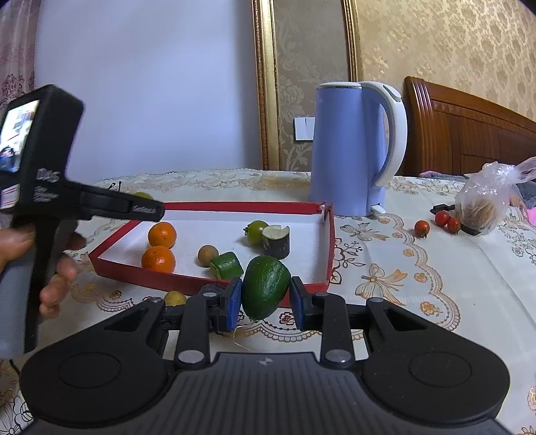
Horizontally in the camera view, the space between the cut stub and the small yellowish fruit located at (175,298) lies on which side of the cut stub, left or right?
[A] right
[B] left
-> [B] left
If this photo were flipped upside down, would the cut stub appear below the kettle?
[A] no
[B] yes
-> [A] no
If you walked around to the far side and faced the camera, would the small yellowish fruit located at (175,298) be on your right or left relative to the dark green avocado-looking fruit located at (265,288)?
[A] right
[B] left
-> [A] right
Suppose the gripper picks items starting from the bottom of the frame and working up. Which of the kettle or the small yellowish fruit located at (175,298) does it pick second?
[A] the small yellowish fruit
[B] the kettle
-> [B] the kettle
